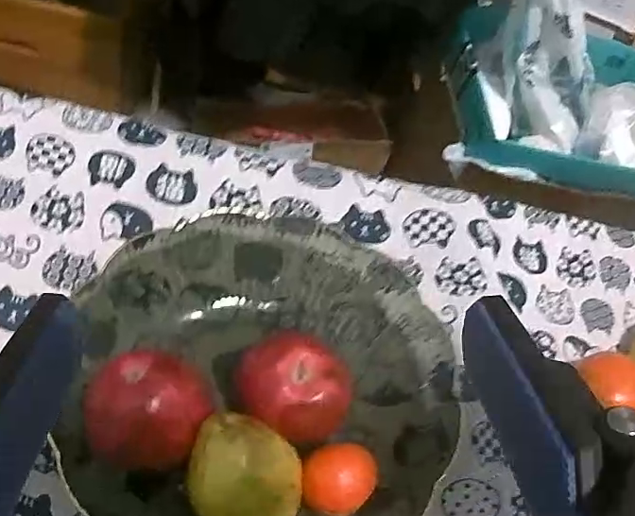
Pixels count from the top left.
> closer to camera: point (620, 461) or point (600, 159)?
point (620, 461)
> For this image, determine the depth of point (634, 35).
31.3 in
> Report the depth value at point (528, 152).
23.4 in
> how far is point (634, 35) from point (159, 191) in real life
31.4 in
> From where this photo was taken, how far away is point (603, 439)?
3.1 in
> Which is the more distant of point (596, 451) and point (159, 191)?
point (159, 191)
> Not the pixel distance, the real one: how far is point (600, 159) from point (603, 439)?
26.2 in
